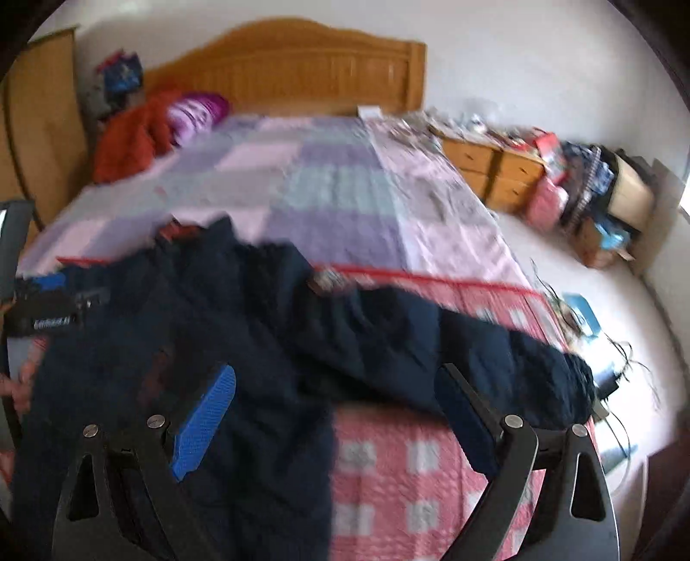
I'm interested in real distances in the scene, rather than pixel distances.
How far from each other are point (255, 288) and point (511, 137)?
203.9 centimetres

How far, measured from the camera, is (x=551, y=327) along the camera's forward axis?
0.427m

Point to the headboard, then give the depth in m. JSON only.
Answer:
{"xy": [302, 69], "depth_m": 1.244}

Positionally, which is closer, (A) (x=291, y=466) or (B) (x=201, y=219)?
(A) (x=291, y=466)

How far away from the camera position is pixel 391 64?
3.959ft

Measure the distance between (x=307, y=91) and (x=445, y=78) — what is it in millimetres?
937

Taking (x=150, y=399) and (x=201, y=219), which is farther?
(x=201, y=219)

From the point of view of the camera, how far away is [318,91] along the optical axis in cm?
136.5

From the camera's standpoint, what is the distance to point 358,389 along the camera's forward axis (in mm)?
306

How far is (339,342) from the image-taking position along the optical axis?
335 mm

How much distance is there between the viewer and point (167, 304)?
0.362m

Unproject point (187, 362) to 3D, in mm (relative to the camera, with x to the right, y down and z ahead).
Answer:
(-203, 101, 305)

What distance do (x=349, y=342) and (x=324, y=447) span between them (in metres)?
0.138

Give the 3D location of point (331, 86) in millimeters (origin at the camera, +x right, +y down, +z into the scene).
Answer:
(-46, -1296, 1334)

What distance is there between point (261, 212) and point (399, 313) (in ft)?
1.486

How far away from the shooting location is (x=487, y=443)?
62 mm

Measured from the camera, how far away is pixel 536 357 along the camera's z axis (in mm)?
330

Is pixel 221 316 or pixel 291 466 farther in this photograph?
pixel 221 316
